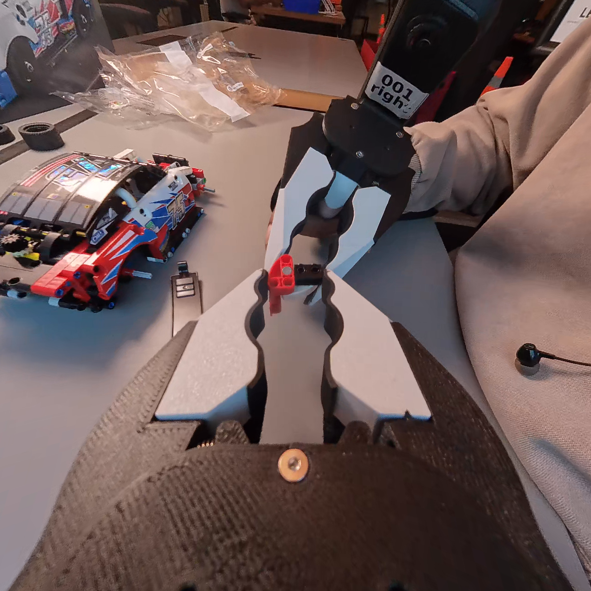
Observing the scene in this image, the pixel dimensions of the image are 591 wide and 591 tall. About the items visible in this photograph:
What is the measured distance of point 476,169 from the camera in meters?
0.287

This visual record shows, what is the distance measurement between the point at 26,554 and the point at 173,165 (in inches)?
12.82

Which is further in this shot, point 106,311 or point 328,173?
point 106,311

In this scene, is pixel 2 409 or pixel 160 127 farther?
pixel 160 127

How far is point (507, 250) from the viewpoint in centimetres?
21.2

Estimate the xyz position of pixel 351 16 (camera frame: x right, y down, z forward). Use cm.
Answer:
(66.4, -333.9, 296.4)

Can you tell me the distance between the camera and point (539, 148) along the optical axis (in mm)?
247

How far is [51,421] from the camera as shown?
0.154 m

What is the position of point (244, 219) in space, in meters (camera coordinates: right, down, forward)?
(-0.063, -0.093, 0.303)

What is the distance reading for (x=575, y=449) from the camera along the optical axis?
0.133 meters

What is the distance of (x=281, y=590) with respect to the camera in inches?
1.44

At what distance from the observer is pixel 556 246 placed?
6.78 inches

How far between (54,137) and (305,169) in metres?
0.426

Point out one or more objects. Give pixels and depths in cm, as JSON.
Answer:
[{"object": "red angular lego connector", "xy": [281, 278], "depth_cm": 14.0}, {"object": "black holed lego brick", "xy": [308, 271], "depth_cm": 14.4}, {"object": "grey table", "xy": [95, 367], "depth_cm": 17.7}]

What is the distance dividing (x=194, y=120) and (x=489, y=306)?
1.697 feet

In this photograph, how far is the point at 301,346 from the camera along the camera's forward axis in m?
0.202

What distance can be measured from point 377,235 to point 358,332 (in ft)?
0.349

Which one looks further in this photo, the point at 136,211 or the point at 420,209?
the point at 420,209
